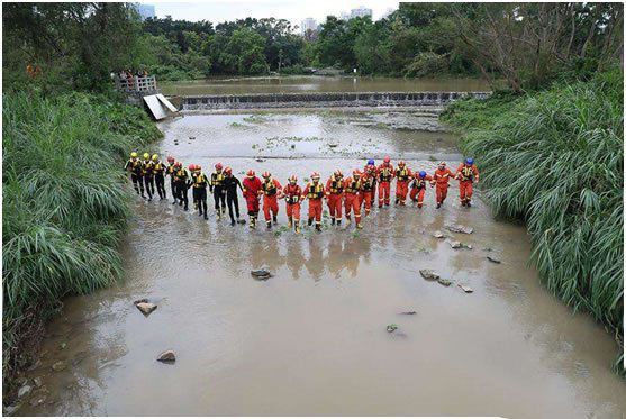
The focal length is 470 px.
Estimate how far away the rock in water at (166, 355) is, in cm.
610.5
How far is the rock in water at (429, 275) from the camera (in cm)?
814.8
